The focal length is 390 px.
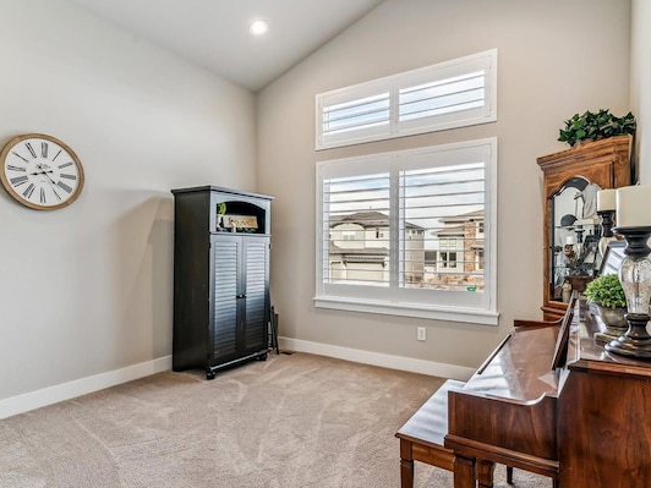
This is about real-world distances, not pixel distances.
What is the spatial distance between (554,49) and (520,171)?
100cm

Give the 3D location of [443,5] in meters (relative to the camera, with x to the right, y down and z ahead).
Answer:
(1.11, -2.24, 3.64)

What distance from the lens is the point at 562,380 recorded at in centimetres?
106

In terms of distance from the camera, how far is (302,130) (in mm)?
4549

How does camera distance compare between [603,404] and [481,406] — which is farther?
[481,406]

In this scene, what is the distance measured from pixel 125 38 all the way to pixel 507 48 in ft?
11.2

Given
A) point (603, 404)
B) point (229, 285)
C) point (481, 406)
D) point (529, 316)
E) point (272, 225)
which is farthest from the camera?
point (272, 225)

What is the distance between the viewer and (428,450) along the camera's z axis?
4.85 ft

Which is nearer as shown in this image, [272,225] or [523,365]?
[523,365]

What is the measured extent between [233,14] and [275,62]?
0.84m

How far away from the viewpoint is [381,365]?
12.9ft

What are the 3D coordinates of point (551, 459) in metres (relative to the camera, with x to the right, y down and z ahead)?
(0.63, 0.60, 1.06)

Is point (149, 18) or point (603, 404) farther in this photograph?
point (149, 18)

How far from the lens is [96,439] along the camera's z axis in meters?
2.50

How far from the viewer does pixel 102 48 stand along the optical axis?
3.48 metres

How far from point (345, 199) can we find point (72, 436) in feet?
9.92

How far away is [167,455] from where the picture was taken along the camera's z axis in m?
2.30

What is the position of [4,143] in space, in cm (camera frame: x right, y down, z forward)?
(-229, -72, 288)

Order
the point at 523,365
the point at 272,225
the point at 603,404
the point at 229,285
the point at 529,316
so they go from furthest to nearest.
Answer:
the point at 272,225
the point at 229,285
the point at 529,316
the point at 523,365
the point at 603,404

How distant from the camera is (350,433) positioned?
100 inches

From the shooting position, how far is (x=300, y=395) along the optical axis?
10.5ft

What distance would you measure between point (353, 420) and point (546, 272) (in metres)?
1.81

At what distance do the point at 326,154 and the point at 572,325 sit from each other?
11.0 feet
